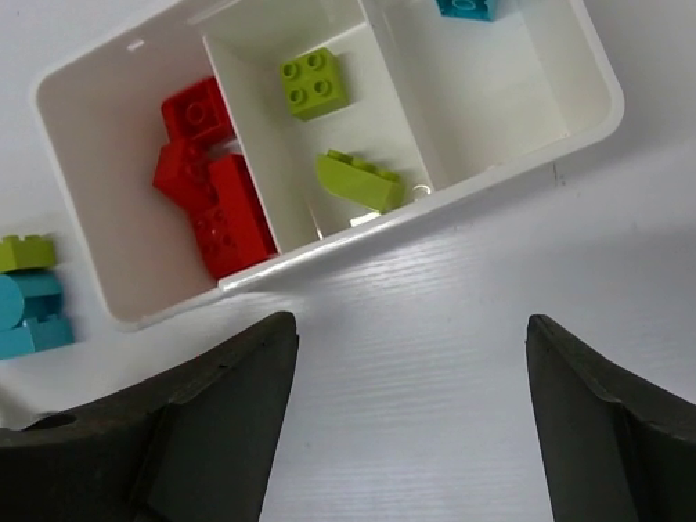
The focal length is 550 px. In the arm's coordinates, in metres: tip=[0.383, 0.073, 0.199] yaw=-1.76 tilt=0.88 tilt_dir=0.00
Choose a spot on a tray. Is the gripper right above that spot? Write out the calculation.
Tray: pixel (597, 94)
Going straight down, the gripper lands at: (489, 285)
Offset right in the picture ≈ 0.057 m
Offset up in the picture ≈ 0.089 m
Picture right, in the arm's axes = (cos(yaw), sin(yaw)) = (cos(-1.76), sin(-1.76)) = (-0.188, -0.982)
Picture up, in the arm's axes = (-sin(yaw), cos(yaw)) = (0.982, -0.188)
Move = offset right · picture right + offset up · picture up = 0.057 · (-0.188, -0.982) + 0.089 · (0.982, -0.188) = (0.077, -0.073) m
Target = tip + move = (0.383, 0.073) + (0.077, -0.073) = (0.460, 0.000) m
Length of the move = √(0.077² + (-0.073)²) = 0.106 m
Lined up (within 0.02 m)? 0.106 ≥ 0.02, so no
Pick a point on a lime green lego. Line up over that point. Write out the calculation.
Lime green lego: pixel (8, 258)
Going straight down, the gripper lands at: (489, 285)
Offset right in the picture ≈ -0.315 m
Offset up in the picture ≈ 0.016 m
Picture right, in the arm's axes = (cos(yaw), sin(yaw)) = (cos(-1.76), sin(-1.76)) = (-0.188, -0.982)
Picture up, in the arm's axes = (-sin(yaw), cos(yaw)) = (0.982, -0.188)
Move = offset right · picture right + offset up · picture up = -0.315 · (-0.188, -0.982) + 0.016 · (0.982, -0.188) = (0.075, 0.306) m
Target = tip + move = (0.383, 0.073) + (0.075, 0.306) = (0.458, 0.379) m
Length of the move = √(0.075² + 0.306²) = 0.315 m
Lined up before moving (within 0.02 m)? 0.315 ≥ 0.02, so no
